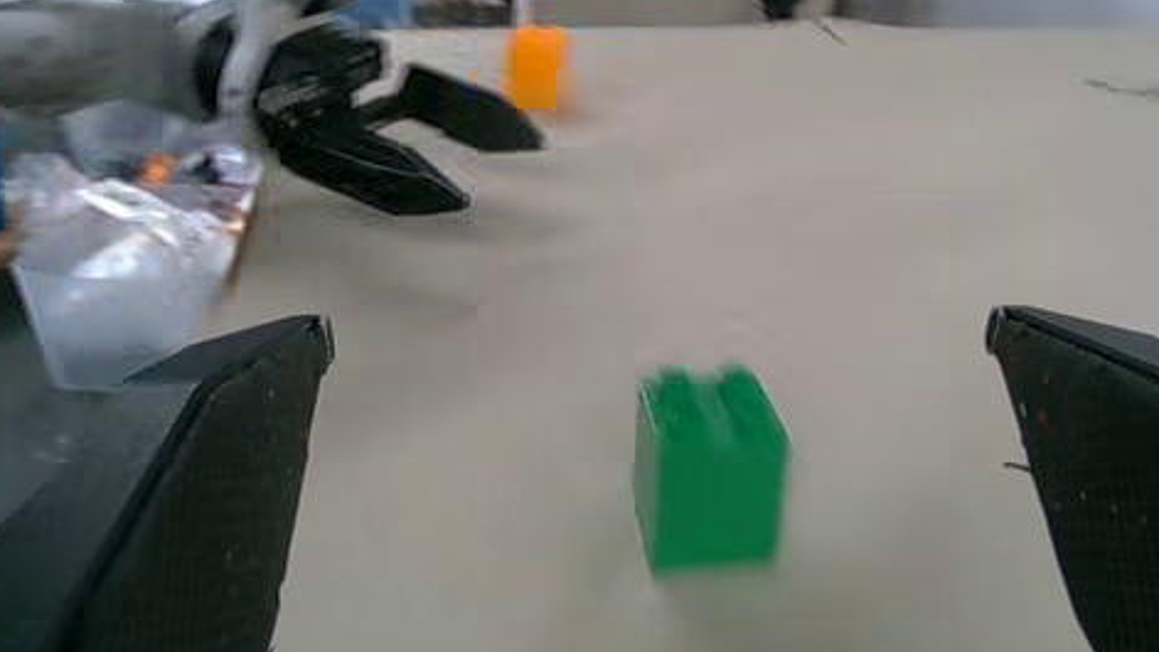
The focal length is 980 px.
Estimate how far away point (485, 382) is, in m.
0.31
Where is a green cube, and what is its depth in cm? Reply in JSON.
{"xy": [714, 439], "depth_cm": 22.7}
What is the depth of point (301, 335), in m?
0.09
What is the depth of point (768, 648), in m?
0.22
